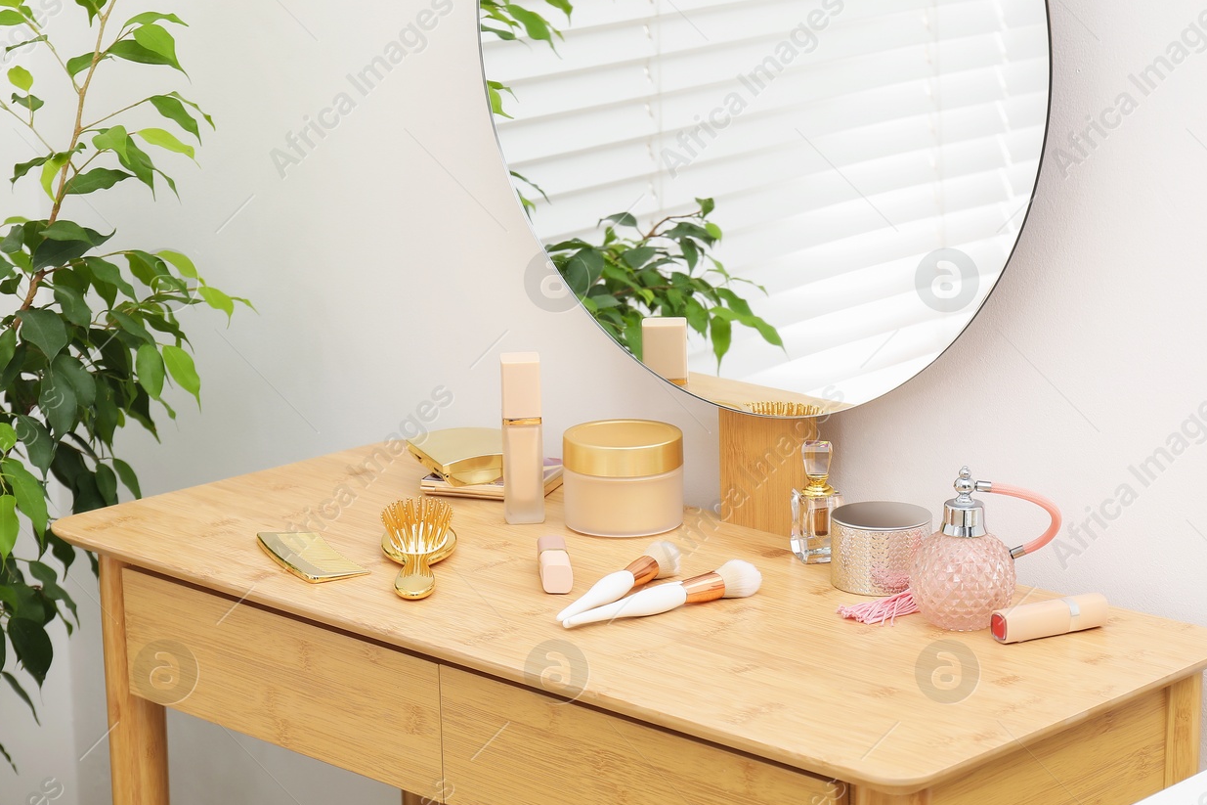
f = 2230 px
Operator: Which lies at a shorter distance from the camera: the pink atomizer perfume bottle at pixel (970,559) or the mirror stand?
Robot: pink atomizer perfume bottle
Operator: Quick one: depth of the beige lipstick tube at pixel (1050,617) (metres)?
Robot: 1.56
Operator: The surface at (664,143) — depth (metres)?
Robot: 1.80
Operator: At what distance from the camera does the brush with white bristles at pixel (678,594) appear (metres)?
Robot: 1.61
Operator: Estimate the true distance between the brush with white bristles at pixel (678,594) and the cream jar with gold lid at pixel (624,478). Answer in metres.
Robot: 0.17
